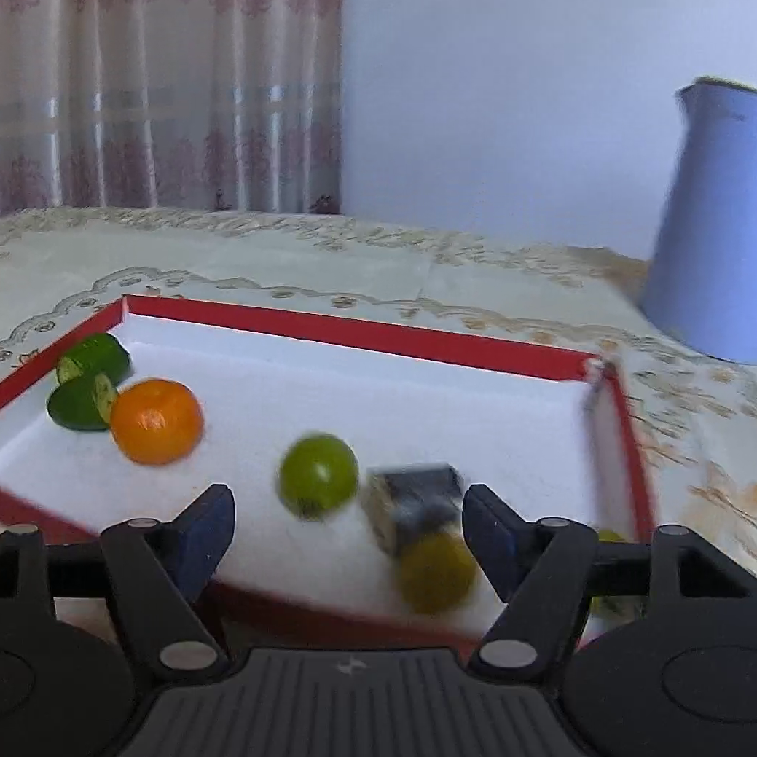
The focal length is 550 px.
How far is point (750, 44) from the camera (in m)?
0.635
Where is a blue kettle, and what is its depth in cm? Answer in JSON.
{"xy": [728, 282], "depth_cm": 36.0}
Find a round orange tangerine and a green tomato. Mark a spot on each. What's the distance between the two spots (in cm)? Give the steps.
Round orange tangerine: at (157, 420), depth ~ 23.7 cm
Green tomato: at (319, 466), depth ~ 21.7 cm
Difference across the image ~ 7.7 cm
Depth difference = 23.7 - 21.7 = 2.0 cm
Distance = sqrt(difference across the image**2 + depth difference**2) = sqrt(7.7**2 + 2.0**2) = 8.0 cm
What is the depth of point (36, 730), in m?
0.039
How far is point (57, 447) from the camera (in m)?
0.257
